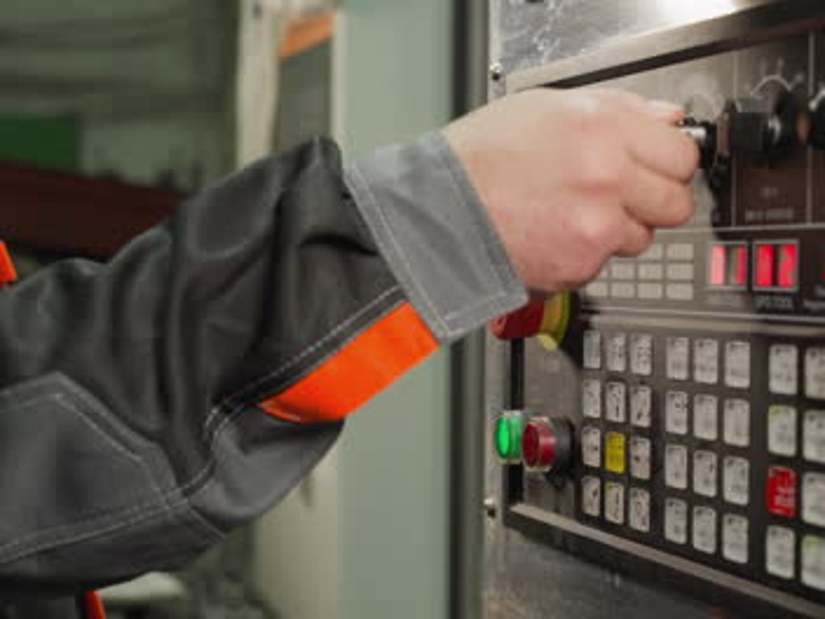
Question: What's the 3D distance the orange reflective stripe near (357, 369) to the jacket cuff near (434, 235)?
A. 80 millimetres
B. 170 millimetres
Answer: A

Question: Please estimate how far the red mushroom emergency stop button near (537, 322) lies from the surface at (633, 413).
A. 161 millimetres
B. 114 millimetres
Answer: B

Question: Tell me if the orange reflective stripe near (357, 369) is beyond 400 millimetres from the camera.
A. No
B. Yes
Answer: B

Question: What's the camera's distance to the jacket cuff?
A. 954 millimetres
B. 1692 millimetres
C. 538 millimetres
Answer: A

Question: Tell me the distance from the camera to the surface at (312, 221).
A. 626 millimetres
B. 940 millimetres
Answer: B

Question: What distance separates the red mushroom emergency stop button near (537, 322) from the camera?
A. 1199 millimetres
B. 2639 millimetres
C. 1779 millimetres
D. 3916 millimetres
Answer: A

